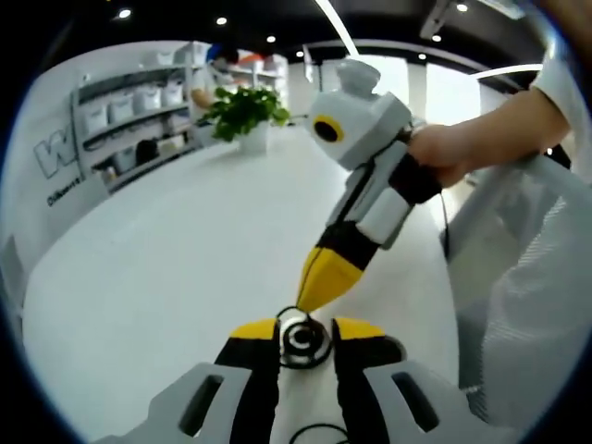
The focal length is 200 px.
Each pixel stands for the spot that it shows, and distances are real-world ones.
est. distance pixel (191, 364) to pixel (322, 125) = 23.2 cm
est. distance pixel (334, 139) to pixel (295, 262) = 14.2 cm
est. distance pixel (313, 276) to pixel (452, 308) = 16.1 cm
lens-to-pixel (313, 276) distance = 12.4 cm
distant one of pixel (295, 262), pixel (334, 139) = pixel (295, 262)
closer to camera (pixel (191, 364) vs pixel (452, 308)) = pixel (191, 364)
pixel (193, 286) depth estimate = 19.8 cm
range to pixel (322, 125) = 14.2 cm
